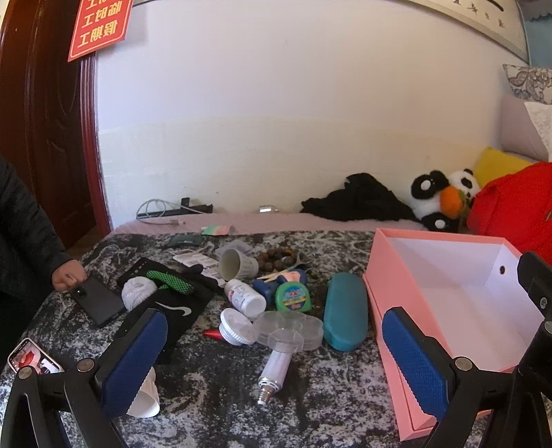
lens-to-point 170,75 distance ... 58.1cm
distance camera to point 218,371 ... 26.5cm
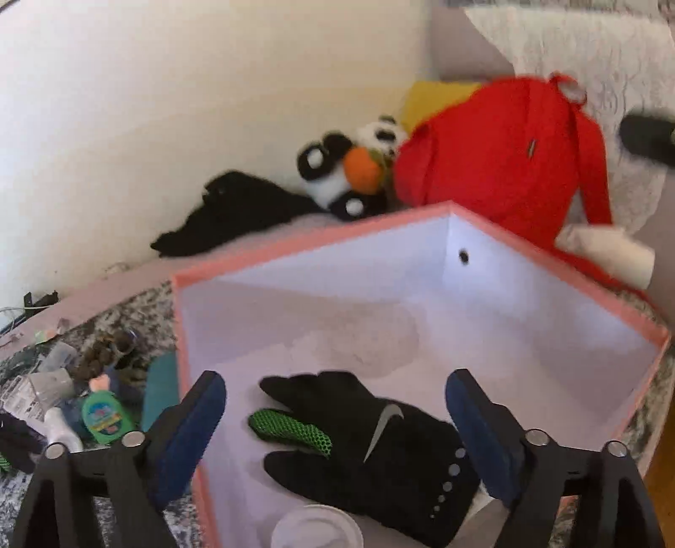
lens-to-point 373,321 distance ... 35.9cm
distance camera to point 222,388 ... 10.4cm
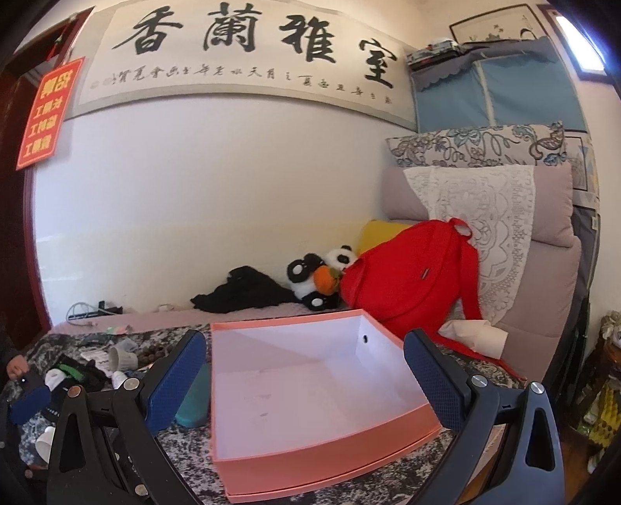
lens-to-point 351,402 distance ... 37.9cm
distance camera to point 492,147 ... 59.2cm
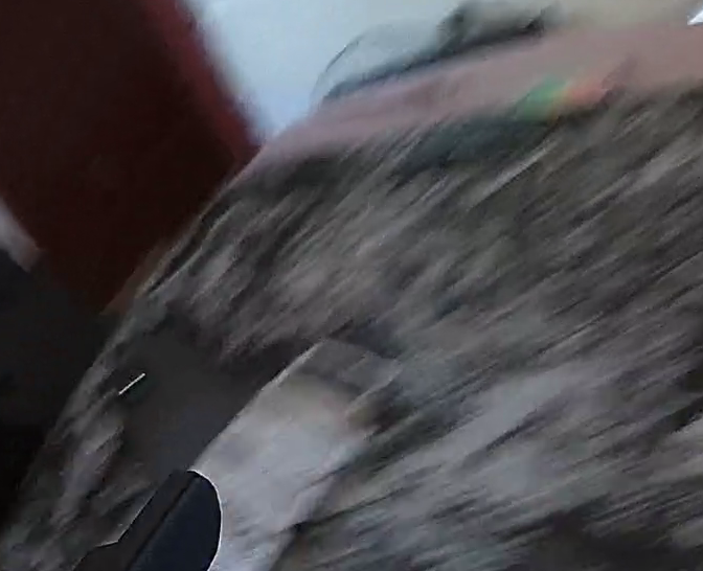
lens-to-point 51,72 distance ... 120.5cm
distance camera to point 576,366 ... 26.1cm
